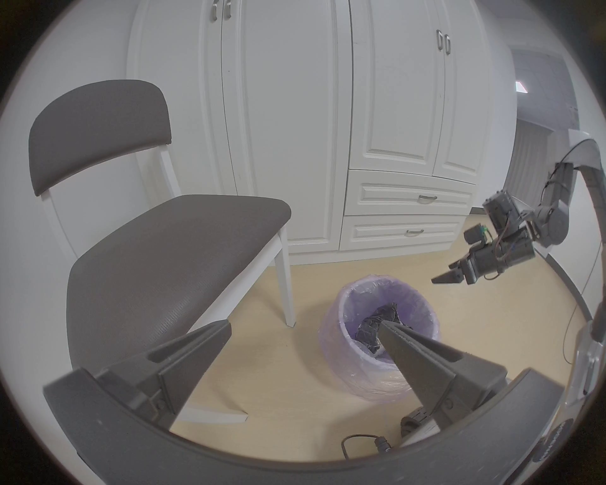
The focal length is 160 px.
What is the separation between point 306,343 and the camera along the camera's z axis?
1.582 feet

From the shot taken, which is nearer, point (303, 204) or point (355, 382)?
point (355, 382)

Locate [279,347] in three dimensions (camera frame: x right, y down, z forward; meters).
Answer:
(-0.075, 0.340, 0.469)

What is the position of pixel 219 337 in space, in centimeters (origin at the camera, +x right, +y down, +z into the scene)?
(-4.8, 5.4, 8.0)

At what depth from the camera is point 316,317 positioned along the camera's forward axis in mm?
563

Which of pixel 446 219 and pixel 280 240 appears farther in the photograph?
pixel 446 219

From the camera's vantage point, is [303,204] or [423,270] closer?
[303,204]

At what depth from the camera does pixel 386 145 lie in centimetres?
48.9

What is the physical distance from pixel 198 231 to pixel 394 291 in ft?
1.456

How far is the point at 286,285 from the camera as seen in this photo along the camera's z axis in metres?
0.397

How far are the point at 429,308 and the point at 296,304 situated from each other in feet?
1.488

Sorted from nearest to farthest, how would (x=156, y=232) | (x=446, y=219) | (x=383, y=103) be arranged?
(x=156, y=232), (x=383, y=103), (x=446, y=219)

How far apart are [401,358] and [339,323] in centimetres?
26.7

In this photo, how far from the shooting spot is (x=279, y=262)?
358 millimetres

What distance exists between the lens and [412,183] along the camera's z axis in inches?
22.41

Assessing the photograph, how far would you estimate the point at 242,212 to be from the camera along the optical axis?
0.859 feet

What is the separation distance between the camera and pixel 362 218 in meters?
0.658

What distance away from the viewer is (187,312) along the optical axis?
118 mm

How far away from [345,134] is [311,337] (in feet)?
2.234

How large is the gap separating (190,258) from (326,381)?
482mm

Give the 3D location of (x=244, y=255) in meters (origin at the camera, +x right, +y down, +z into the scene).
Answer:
(-0.068, 0.016, 0.184)

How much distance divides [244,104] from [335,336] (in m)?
0.660

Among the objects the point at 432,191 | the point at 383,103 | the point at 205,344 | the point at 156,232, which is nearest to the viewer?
the point at 205,344
